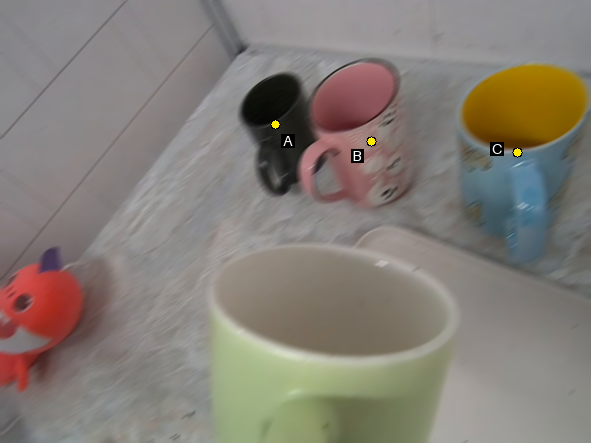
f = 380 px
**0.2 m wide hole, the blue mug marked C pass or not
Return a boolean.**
true

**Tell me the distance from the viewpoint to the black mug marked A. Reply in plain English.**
Around 0.42 m.

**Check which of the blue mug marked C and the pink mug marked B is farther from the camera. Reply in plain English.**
The farther one is the pink mug.

